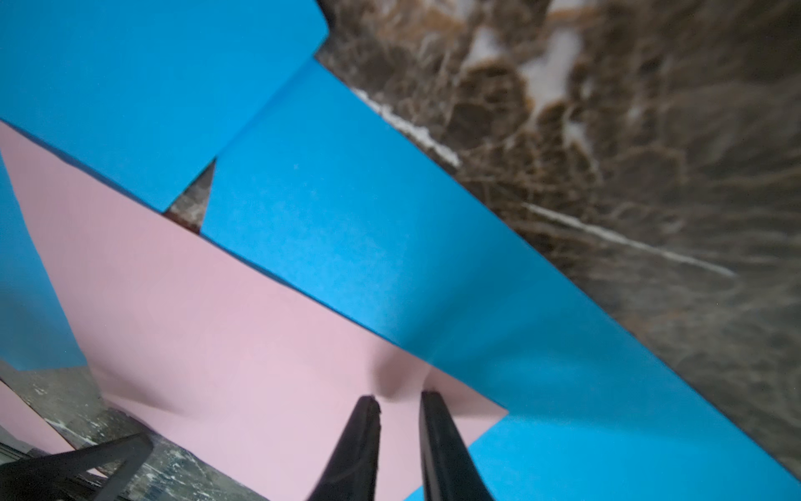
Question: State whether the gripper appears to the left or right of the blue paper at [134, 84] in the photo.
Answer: Right.

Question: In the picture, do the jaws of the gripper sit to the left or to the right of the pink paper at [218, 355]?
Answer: Right.

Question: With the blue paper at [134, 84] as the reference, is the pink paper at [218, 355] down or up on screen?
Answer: Down.

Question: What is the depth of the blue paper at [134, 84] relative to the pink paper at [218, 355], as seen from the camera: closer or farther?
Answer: Closer.

